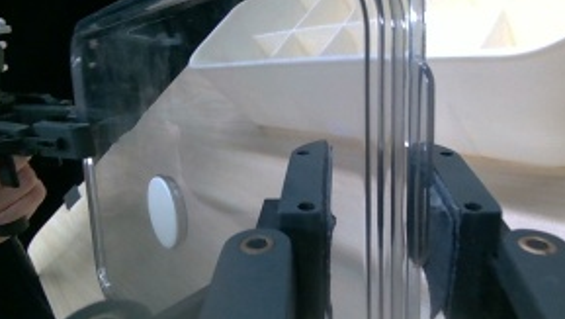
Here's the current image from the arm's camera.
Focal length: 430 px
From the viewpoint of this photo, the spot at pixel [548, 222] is 16.7 cm away.
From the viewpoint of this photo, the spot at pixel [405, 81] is 8.5 cm away.
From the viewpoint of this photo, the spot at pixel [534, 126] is 16.0 cm away.
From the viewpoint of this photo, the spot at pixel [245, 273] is 6.4 cm away.
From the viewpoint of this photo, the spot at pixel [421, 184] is 8.8 cm away.
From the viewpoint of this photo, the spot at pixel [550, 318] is 5.2 cm away.
